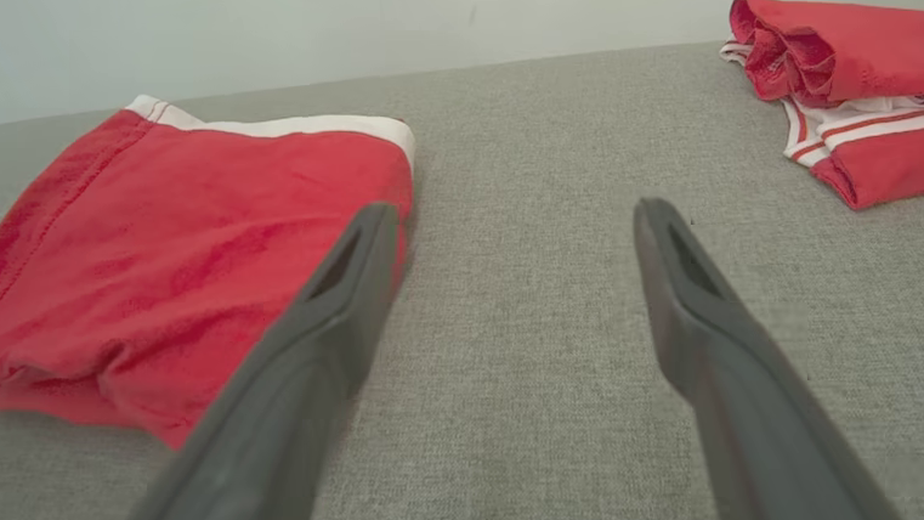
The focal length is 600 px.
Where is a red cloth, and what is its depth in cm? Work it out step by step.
Pixel: (154, 249)
Opposite edges: (10, 408), (304, 118)
Size in pixels = √((304 - 10)² + (408 - 118)²) = 413 px
True size ≈ 16.0 cm
Distance = focal length · true size / size in pixels = 600 · 16.0 / 413 = 23.2 cm
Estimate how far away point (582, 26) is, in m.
0.620
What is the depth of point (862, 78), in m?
0.264
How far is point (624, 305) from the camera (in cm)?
22.5
